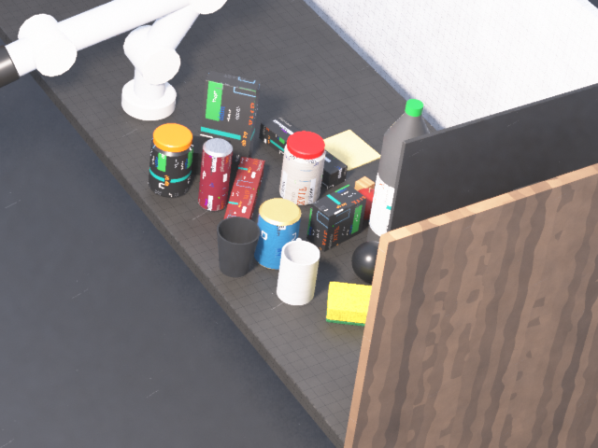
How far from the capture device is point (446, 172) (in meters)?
3.119

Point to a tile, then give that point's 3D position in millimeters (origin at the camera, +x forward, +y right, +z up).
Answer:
(350, 149), at (3741, 100, 143)

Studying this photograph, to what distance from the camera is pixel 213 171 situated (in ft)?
11.462

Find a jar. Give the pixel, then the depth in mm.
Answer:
(303,168), 3535 mm

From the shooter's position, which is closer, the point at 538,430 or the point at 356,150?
the point at 538,430

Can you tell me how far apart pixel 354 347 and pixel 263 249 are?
0.252 metres

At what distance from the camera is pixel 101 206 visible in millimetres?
4714

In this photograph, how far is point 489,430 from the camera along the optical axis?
3297 mm

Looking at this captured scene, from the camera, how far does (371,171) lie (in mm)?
3700

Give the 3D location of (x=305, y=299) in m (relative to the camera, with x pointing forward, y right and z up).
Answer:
(3.381, 0.011, -0.131)

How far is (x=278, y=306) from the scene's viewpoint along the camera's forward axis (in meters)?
3.377

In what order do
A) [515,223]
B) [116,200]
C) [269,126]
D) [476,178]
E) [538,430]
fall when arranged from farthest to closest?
[116,200]
[269,126]
[538,430]
[476,178]
[515,223]

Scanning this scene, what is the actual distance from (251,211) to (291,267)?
225mm

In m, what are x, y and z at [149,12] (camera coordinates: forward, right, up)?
(3.593, -0.277, 0.391)

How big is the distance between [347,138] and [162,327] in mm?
856

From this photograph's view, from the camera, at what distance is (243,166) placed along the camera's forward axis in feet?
11.844

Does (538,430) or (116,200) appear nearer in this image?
(538,430)

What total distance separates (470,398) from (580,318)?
23.0cm

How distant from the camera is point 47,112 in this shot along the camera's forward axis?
4981 mm
